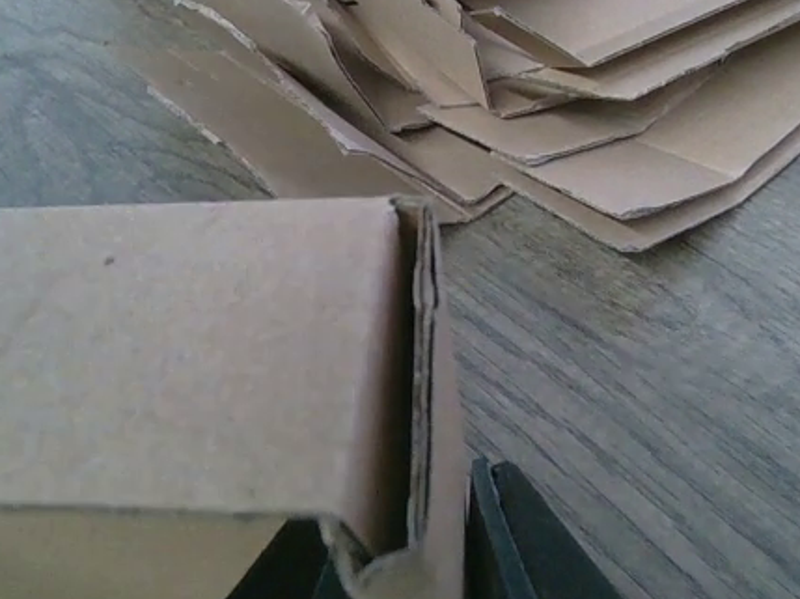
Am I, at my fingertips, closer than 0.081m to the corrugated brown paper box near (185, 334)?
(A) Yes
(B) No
(A)

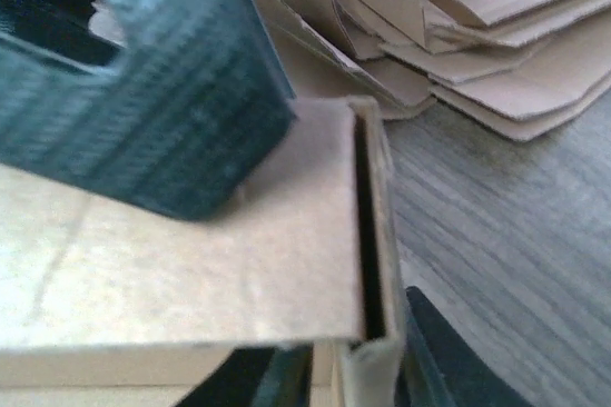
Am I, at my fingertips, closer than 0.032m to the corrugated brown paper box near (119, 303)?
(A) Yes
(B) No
(B)

